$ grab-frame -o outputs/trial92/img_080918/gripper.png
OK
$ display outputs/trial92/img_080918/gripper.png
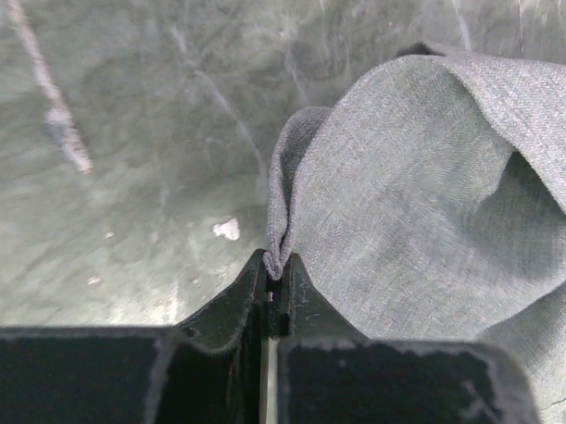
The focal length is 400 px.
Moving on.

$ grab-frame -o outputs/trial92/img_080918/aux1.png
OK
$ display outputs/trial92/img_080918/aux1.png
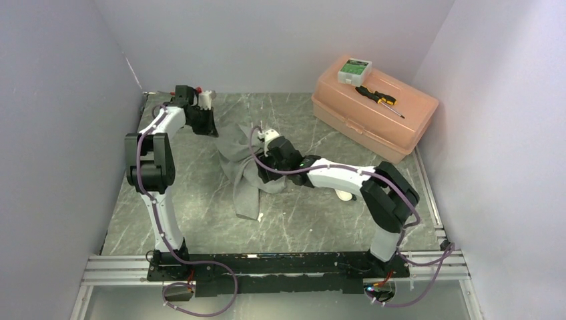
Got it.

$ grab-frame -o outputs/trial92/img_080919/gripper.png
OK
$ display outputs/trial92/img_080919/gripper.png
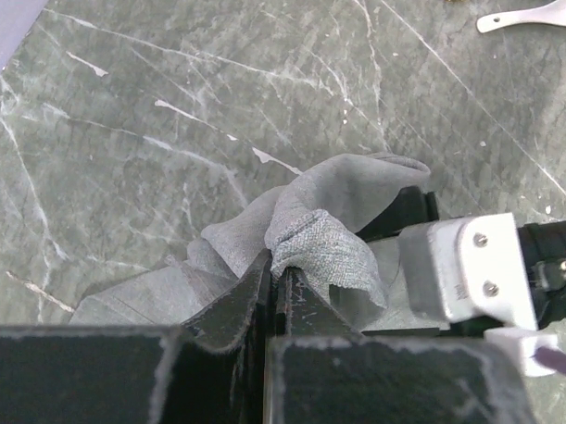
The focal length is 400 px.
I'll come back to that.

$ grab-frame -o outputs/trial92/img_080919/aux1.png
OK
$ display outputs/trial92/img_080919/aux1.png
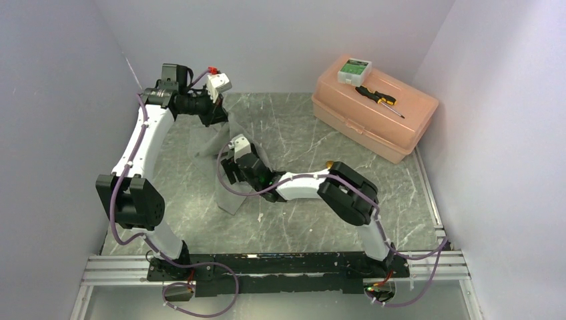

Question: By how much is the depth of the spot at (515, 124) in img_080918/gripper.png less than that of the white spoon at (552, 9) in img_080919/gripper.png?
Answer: 0.246 meters.

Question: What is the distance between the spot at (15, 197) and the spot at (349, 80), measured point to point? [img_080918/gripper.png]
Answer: 0.152 meters.

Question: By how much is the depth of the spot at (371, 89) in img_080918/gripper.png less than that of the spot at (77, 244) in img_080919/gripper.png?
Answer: 0.237 meters.

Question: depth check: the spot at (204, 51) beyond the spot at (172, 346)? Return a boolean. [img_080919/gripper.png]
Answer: True

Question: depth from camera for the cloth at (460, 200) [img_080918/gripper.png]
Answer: 0.198 meters.

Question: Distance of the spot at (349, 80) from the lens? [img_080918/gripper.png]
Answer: 0.188 meters.

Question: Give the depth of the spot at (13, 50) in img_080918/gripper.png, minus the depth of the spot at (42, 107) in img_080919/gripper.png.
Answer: -0.269 meters.

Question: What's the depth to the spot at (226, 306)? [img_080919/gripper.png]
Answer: 0.092 meters.

